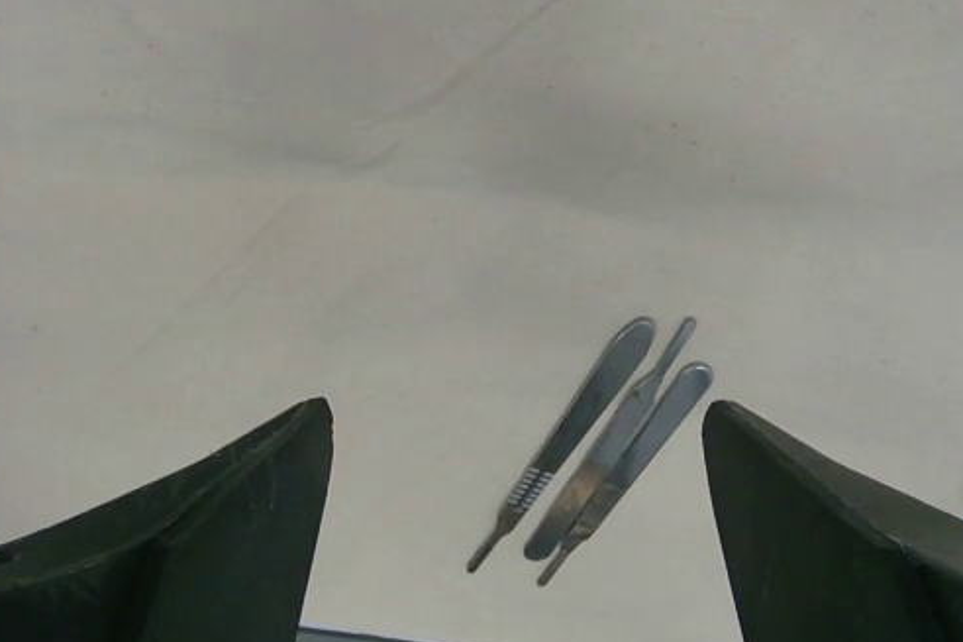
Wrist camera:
**Question:** Tool tip moves 10 centimeters along its heading. Still short of the slim silver instrument near (628, 348) afterwards? Reply YES or NO.
**Answer:** NO.

**Question:** Is the slim silver instrument near (628, 348) left or right of the gripper, and by how much (cm)? A rough figure will do.
**Answer:** Right: 3 centimeters.

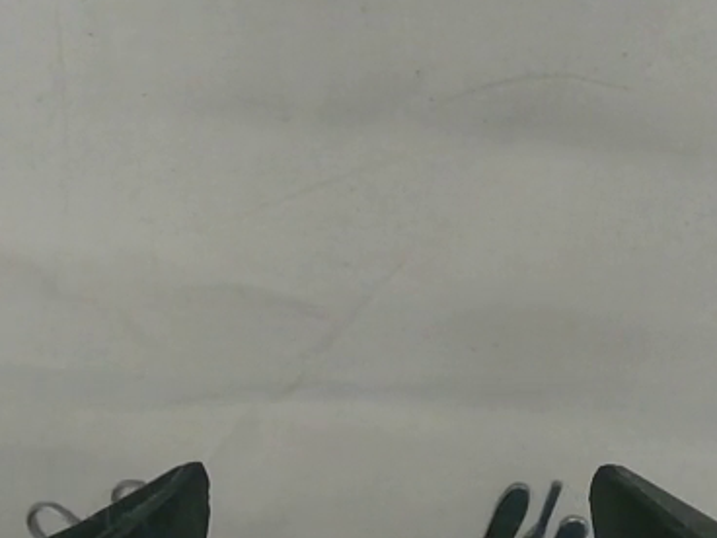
**Question:** Tool tip moves 27 centimeters along its heading. Still short of the cloth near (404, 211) afterwards? Reply YES or NO.
**Answer:** NO.

